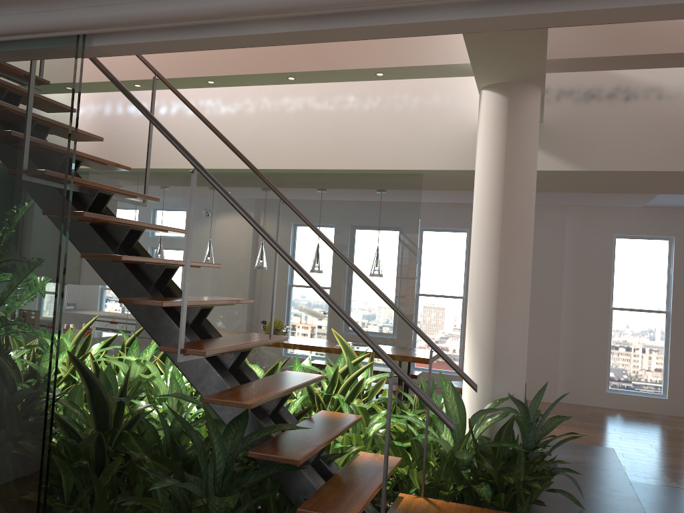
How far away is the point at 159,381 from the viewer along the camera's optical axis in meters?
3.53

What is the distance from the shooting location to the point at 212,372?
2.43 metres

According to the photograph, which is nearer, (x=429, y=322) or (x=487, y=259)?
(x=487, y=259)

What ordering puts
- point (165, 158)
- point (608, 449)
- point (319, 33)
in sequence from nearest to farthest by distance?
1. point (319, 33)
2. point (608, 449)
3. point (165, 158)

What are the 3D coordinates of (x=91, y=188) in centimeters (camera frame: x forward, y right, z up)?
(273, -115, 31)

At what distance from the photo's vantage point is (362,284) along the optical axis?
4305 millimetres

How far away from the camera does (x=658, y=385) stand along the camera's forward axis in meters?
7.83

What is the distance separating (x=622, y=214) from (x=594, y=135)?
4.81m

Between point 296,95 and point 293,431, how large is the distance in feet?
9.04

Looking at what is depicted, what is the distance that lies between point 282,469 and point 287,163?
2620mm

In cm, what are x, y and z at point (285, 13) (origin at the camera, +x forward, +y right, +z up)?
(183, -17, 75)

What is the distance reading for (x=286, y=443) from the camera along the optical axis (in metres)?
2.21

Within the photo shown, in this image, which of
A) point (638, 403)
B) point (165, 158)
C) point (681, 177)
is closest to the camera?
point (681, 177)

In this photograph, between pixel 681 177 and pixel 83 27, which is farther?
pixel 681 177

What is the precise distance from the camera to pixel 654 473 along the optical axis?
16.7ft

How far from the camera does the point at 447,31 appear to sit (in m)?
1.85

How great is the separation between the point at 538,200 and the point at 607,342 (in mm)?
2544

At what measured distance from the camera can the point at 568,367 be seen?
8110 mm

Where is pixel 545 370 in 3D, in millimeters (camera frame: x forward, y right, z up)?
(8085, 2776, -1554)

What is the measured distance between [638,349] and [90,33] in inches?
308

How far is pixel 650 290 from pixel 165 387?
22.4ft

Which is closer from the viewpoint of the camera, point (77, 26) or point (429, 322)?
point (77, 26)

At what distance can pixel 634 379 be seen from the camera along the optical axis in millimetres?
7922
